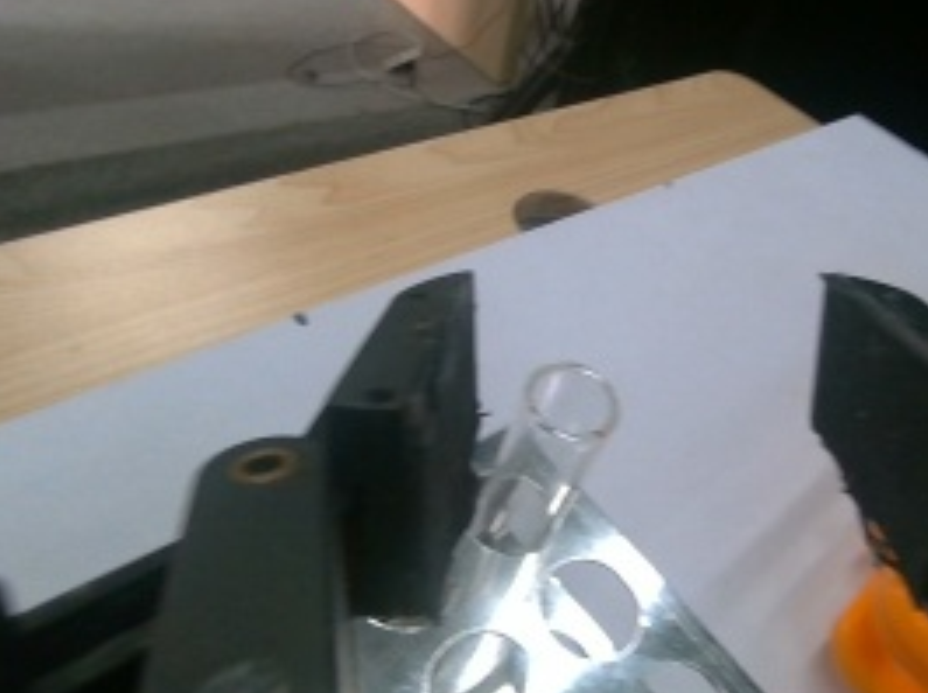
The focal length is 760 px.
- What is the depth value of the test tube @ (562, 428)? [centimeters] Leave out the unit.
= 11.7
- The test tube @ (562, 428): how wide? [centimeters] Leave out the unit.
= 1.4
